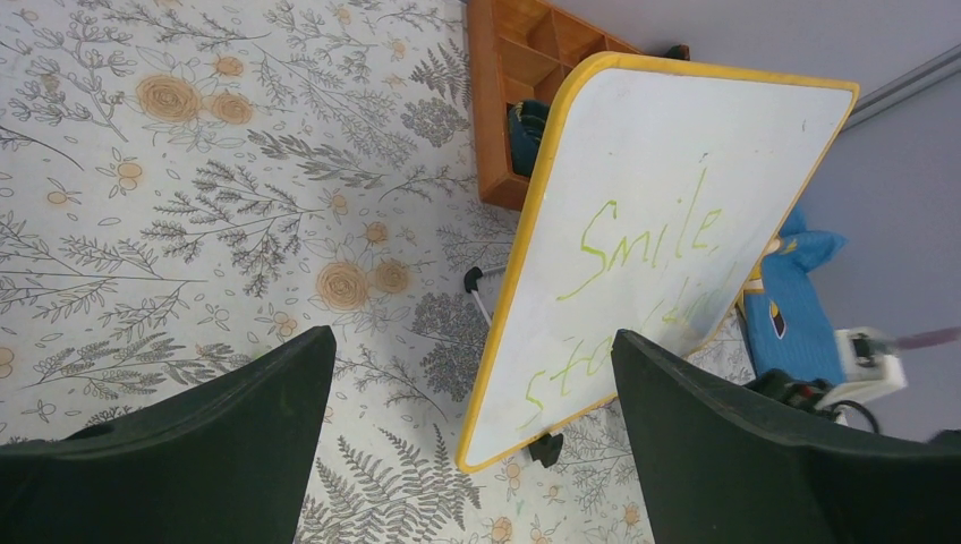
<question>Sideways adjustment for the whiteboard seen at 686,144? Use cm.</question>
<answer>right by 12 cm</answer>
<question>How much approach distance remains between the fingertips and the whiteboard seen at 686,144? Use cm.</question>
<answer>roughly 15 cm</answer>
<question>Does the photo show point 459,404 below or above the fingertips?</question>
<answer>below</answer>
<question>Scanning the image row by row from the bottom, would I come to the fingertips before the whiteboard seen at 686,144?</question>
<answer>yes</answer>
